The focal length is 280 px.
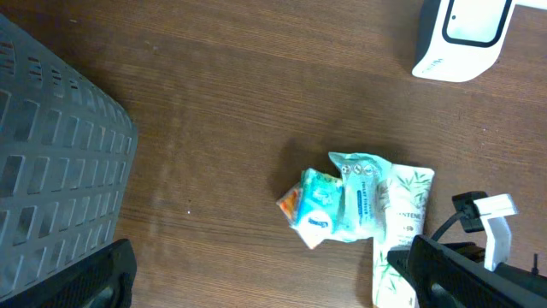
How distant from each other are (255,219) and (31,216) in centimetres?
24.2

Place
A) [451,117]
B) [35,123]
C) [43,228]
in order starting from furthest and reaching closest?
[451,117], [43,228], [35,123]

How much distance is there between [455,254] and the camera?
0.079 meters

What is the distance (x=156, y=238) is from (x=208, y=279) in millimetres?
90

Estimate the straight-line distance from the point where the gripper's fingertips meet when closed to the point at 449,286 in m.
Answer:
0.052

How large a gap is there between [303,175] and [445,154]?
218 millimetres

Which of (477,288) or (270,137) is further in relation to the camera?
(270,137)

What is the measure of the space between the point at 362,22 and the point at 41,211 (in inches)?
17.46

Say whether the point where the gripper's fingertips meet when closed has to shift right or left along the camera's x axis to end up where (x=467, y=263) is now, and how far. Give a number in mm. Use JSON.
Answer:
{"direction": "right", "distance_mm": 54}

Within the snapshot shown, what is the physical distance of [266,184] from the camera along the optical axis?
15.32 inches

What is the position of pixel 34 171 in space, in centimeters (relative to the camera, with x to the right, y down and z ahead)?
(-17.3, 1.2, 19.9)

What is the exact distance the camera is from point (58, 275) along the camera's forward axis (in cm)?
6.9

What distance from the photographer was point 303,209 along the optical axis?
13.15 inches

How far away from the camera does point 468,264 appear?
7.3 cm

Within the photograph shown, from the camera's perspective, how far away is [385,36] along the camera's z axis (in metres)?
0.411

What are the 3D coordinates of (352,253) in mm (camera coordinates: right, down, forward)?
(109, 137, 384)

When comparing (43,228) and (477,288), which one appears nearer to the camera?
(477,288)

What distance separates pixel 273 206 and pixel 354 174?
11.8 cm

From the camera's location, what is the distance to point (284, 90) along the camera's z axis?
40.1 centimetres

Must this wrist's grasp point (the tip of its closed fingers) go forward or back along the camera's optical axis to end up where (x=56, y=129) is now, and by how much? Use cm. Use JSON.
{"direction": "forward", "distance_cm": 11.7}

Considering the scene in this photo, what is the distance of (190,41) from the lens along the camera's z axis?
0.404 metres

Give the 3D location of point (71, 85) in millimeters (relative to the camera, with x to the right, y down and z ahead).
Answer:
(-166, -56, 226)

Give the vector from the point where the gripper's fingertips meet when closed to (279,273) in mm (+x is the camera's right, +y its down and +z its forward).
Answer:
(9, 129, 284)

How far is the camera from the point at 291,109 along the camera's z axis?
39.9 cm

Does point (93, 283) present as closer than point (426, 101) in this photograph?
Yes

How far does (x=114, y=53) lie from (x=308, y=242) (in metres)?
0.380

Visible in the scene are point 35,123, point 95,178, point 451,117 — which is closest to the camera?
point 35,123
